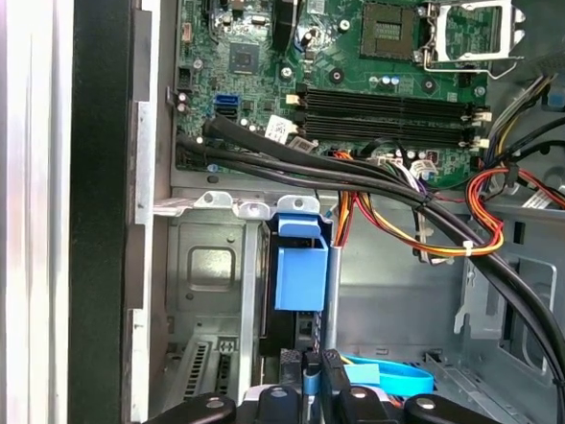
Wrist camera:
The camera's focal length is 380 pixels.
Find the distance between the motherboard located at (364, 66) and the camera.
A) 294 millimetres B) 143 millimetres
A)
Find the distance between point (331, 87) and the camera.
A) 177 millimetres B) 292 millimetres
B)
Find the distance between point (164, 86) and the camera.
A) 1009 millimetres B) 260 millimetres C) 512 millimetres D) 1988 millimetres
B)
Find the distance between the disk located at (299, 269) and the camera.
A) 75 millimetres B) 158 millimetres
B)
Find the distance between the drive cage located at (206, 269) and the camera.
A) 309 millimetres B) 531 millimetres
A)
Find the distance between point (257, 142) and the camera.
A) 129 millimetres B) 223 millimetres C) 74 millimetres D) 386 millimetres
B)
